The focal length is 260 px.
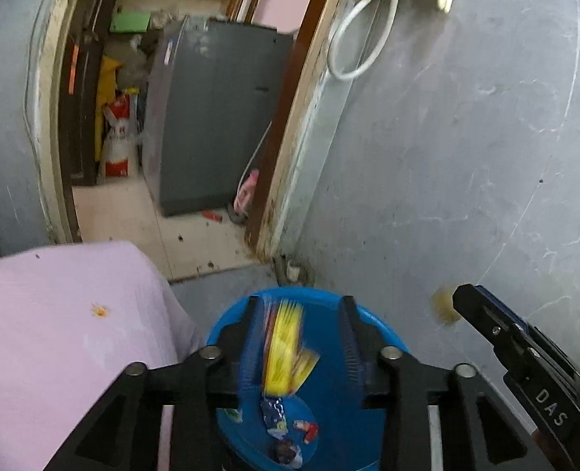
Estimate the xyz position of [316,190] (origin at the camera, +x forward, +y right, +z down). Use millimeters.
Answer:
(889, 93, -157)

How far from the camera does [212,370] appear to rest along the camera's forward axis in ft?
0.232

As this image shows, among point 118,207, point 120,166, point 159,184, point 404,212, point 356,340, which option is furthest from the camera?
point 120,166

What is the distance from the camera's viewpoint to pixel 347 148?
0.750 m

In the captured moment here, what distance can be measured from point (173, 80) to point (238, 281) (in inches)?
30.16

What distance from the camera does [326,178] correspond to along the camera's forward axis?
0.844 meters

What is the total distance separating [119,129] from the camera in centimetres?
108.7

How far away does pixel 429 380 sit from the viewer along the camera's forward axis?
0.208ft

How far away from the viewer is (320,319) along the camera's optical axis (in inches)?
14.39

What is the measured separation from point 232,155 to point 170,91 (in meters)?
0.406

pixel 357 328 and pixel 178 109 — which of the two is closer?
pixel 357 328

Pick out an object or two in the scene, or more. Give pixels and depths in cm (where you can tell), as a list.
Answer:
- blue basin (328, 332): 37.5 cm
- yellow wrapper (287, 347)

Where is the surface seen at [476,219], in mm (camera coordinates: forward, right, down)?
(460, 413, -38)

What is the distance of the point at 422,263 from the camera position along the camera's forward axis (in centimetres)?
59.2

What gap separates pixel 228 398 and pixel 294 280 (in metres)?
0.888

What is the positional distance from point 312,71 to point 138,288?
716 millimetres

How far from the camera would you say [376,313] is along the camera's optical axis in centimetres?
72.9

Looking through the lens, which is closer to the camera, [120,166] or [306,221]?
[306,221]
